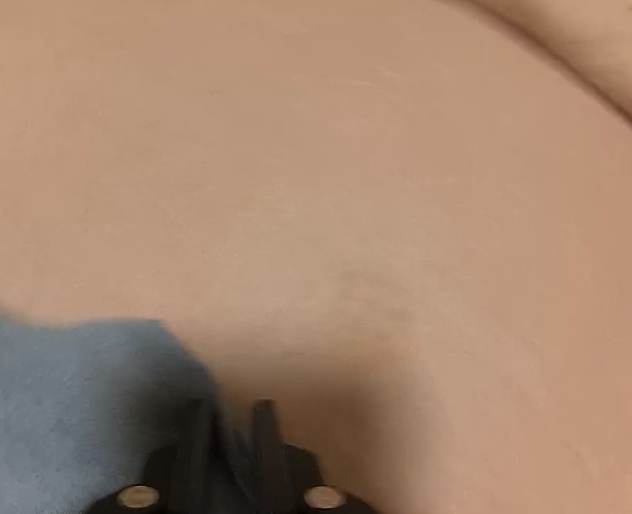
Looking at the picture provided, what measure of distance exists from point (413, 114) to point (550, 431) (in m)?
0.17

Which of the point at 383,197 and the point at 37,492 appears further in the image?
the point at 383,197

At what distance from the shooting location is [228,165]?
180 mm

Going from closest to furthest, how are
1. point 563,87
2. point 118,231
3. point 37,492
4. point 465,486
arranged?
point 37,492 < point 465,486 < point 118,231 < point 563,87

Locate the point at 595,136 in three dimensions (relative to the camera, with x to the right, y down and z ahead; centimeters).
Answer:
(20.8, -9.1, 26.7)

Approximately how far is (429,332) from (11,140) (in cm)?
20.1

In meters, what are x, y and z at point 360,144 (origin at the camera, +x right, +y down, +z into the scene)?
(0.022, -0.052, 0.201)

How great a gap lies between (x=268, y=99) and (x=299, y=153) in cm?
3.9

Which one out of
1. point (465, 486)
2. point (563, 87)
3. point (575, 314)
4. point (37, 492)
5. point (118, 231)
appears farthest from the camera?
point (563, 87)

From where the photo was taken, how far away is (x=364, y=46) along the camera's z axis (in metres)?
0.25

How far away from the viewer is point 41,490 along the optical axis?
0.319 feet

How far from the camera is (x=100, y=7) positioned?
235 mm

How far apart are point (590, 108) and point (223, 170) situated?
0.29 metres

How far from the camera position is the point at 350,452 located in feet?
0.43

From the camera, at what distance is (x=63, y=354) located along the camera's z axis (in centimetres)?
12.3

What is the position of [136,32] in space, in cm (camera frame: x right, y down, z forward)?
(-10.0, -13.7, 22.3)

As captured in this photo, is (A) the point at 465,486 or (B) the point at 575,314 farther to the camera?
(B) the point at 575,314

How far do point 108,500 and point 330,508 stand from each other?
0.138 feet

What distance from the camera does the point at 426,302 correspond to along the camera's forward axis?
0.544 ft

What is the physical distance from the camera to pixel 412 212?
18.7 cm

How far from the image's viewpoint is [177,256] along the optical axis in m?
0.15

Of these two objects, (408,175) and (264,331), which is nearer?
(264,331)

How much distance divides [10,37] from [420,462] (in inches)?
12.65
